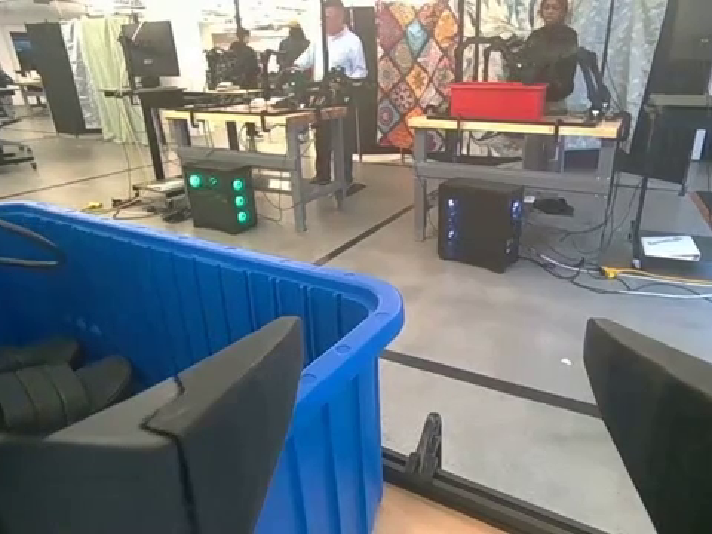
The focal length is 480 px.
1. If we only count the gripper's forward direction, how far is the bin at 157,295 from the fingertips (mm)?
328
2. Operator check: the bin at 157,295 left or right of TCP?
left
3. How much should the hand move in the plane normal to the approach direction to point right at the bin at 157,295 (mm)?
left: 250 / down: 135
